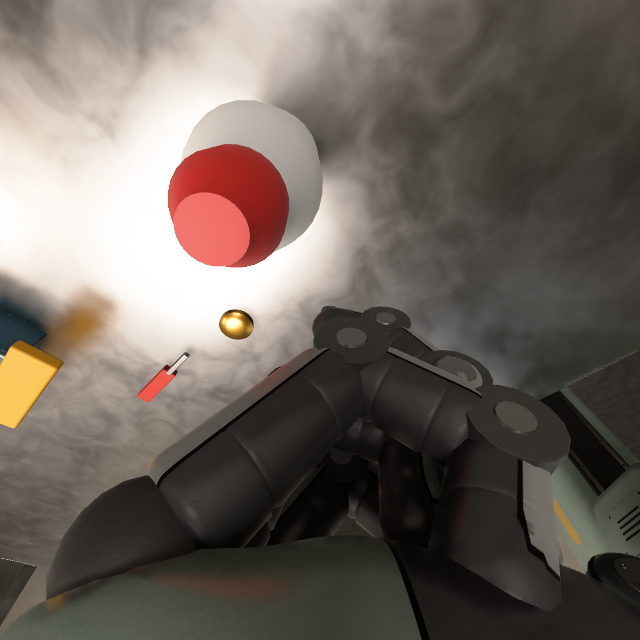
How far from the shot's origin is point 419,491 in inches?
2.50

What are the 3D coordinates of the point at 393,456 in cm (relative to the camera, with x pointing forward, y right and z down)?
(7.2, 1.8, 3.3)

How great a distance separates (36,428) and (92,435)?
8.8 cm

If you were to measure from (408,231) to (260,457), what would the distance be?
33.3 cm

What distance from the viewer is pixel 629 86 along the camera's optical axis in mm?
268

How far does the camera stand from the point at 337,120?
0.277 metres

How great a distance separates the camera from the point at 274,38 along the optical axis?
0.802 feet

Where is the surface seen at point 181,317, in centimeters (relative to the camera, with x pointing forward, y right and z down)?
(39.2, -18.2, -0.3)

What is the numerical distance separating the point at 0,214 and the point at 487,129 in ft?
1.652

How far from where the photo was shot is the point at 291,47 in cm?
24.8

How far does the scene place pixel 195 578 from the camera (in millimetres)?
31

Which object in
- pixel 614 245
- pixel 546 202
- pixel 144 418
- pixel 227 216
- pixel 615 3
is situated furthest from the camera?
pixel 144 418

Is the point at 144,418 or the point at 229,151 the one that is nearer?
the point at 229,151

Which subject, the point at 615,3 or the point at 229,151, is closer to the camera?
the point at 229,151

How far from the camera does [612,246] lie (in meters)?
0.352

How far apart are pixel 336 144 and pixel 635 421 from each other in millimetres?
2551

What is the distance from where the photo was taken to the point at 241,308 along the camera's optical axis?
0.387 meters

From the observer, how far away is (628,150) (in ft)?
0.972

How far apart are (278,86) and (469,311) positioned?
335 millimetres

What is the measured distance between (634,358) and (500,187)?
6.180 feet

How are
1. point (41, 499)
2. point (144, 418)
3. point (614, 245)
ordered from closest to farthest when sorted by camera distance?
point (614, 245) → point (144, 418) → point (41, 499)

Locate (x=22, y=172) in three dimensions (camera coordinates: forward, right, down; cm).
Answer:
(29.4, -29.4, -14.6)
